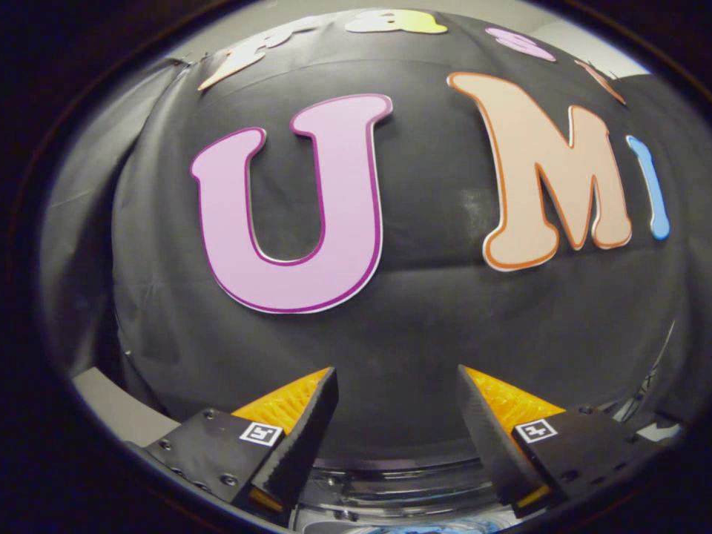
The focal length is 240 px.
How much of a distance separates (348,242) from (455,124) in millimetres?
221

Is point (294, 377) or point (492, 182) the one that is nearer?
point (492, 182)

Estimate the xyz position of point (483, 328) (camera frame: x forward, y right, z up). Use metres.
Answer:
(0.266, 0.159, -0.090)

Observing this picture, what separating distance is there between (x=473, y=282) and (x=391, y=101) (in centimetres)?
29.0

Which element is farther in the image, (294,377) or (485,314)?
(294,377)

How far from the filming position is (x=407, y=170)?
0.849 feet

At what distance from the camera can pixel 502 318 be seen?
0.262 m

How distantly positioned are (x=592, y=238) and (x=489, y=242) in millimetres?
193

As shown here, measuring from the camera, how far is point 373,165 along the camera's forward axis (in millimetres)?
261

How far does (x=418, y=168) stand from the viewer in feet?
0.842

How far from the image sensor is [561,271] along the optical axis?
0.797 feet

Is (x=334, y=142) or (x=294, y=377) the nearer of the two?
(x=334, y=142)

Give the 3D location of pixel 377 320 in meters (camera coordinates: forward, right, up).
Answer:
(0.285, 0.024, -0.073)

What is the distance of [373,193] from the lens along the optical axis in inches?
10.45

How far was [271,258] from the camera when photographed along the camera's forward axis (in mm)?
297

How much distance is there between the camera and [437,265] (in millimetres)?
267

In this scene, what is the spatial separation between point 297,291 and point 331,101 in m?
0.291

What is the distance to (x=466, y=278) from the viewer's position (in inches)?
10.40

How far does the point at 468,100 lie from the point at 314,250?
0.312 meters

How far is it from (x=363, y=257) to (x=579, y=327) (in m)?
0.349

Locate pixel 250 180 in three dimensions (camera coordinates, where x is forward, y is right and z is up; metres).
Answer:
(0.292, -0.149, 0.133)
